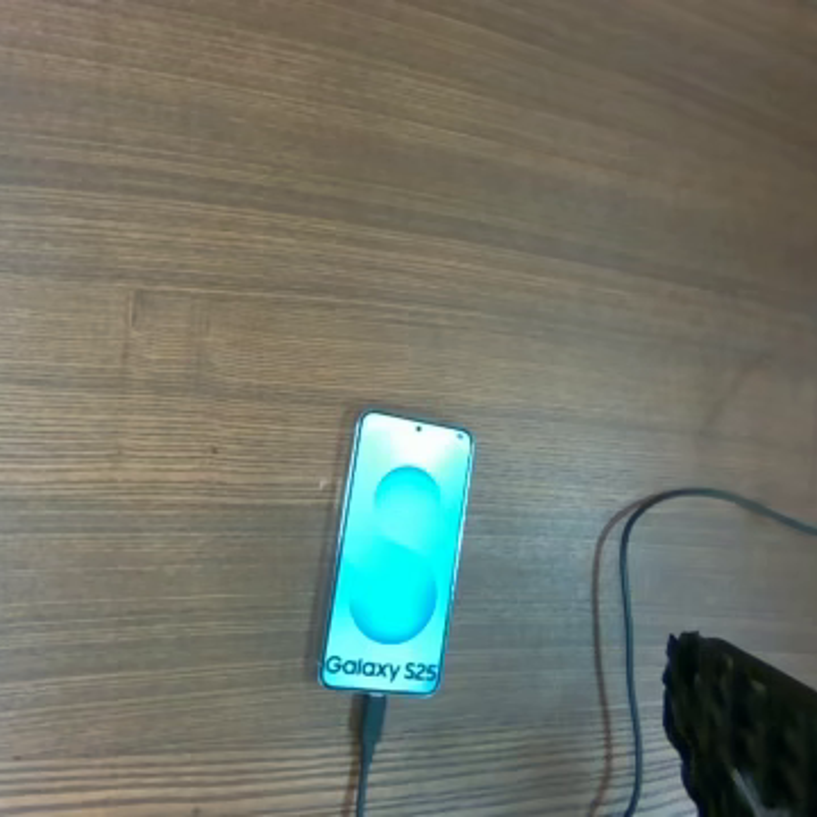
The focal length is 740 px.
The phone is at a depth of 39.2 cm.
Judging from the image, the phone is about 14.4 cm long.
